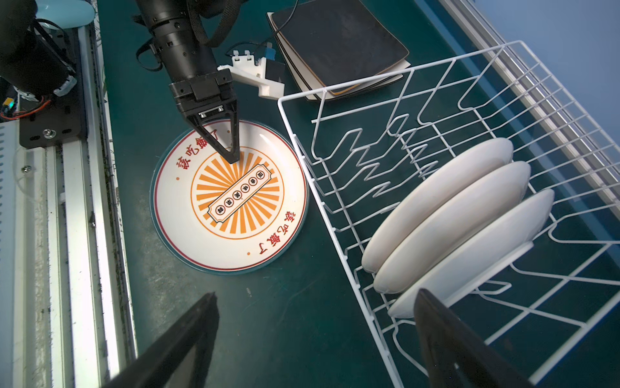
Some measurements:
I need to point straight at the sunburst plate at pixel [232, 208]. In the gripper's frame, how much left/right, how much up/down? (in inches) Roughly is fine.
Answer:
4 in left, 3 in down
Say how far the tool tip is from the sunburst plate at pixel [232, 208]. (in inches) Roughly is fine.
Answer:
9 in
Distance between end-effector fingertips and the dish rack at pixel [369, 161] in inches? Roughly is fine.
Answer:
11 in
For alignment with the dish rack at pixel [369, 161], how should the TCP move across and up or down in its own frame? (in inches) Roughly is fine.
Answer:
4 in right, 2 in down
